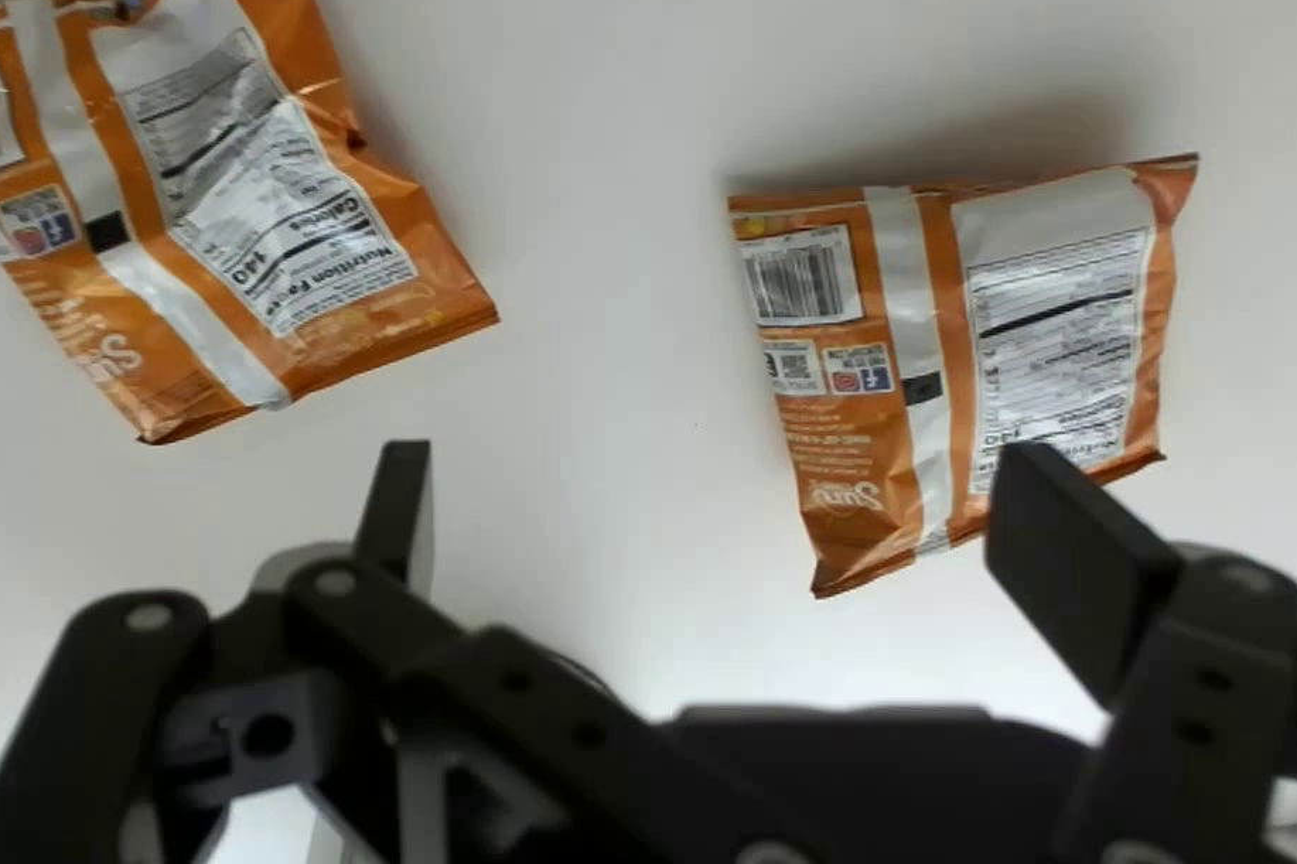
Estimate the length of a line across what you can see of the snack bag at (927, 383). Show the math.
Actual span ≈ 12.3 cm
Endpoints: (777, 397), (1157, 362)
Apparent span = √((1157 - 777)² + (397 - 362)²) = 382 px
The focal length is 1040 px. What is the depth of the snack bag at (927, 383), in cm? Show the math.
Depth = focal length × actual span / apparent span = 1040 × 12.3 / 382 = 33.5 cm
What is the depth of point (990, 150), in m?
0.332
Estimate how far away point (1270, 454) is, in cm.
39.9
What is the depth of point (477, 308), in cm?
34.4
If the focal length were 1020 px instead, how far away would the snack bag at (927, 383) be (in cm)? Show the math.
Depth = focal length × actual span / apparent span = 1020 × 12.3 / 382 = 32.8 cm
